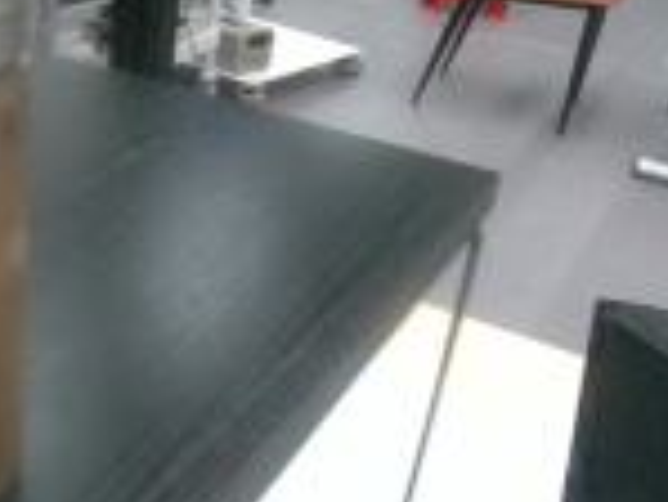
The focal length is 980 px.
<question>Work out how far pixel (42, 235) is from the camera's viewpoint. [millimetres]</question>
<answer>275 mm.</answer>
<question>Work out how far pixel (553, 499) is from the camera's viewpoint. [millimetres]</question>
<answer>569 mm.</answer>
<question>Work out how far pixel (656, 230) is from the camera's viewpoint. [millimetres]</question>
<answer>2647 mm.</answer>
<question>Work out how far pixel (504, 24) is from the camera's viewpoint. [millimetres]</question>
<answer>4359 mm.</answer>
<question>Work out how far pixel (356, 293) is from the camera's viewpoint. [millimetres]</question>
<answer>277 mm.</answer>
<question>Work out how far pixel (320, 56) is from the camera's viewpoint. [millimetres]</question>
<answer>3281 mm.</answer>
